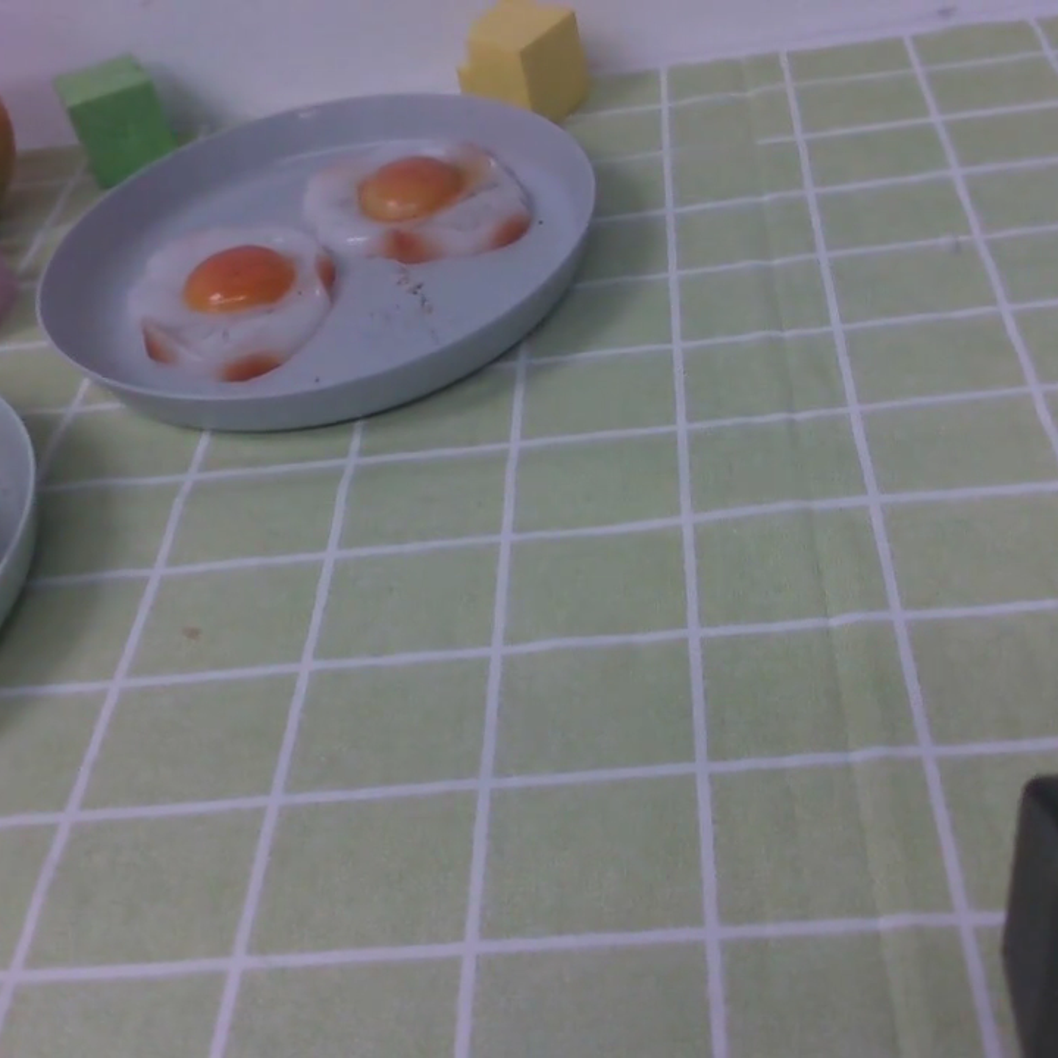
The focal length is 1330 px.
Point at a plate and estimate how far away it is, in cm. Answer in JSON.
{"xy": [434, 318], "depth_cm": 42.4}
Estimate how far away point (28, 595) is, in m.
0.361
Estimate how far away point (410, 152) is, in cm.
49.5
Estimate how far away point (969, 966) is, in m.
0.246
